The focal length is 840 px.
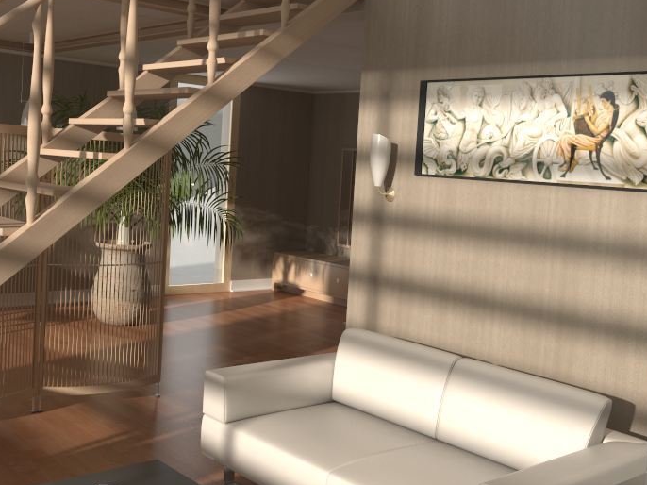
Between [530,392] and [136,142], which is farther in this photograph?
[136,142]

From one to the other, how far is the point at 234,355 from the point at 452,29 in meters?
3.43

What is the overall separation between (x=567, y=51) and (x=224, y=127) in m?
6.27

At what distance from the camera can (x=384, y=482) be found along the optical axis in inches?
121

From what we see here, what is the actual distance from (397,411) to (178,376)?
254 cm

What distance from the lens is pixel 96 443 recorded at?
177 inches

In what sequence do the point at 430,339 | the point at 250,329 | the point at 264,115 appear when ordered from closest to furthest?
the point at 430,339, the point at 250,329, the point at 264,115

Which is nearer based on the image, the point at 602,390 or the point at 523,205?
the point at 602,390

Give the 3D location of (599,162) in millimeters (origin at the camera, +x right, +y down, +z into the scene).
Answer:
(1171, -338, 3482)

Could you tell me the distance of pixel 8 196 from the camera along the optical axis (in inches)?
174

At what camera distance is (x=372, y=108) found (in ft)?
15.0

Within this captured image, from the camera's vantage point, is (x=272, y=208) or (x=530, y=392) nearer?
(x=530, y=392)

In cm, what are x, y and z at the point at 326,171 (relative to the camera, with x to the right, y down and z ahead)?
(4, -86, 1005)

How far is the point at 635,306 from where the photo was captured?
3.39 m

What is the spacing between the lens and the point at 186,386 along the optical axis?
567 cm

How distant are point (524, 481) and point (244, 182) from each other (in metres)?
7.38

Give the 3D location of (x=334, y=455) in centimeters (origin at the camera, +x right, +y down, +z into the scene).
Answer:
(4, 84, 333)

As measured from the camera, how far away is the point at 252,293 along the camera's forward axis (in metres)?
9.64

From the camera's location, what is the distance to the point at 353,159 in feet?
31.7

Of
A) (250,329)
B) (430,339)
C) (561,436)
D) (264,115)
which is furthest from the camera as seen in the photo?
(264,115)

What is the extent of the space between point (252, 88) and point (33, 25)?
6.20 m

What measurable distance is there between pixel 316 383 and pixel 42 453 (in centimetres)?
145

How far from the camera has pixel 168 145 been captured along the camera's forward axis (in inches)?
155
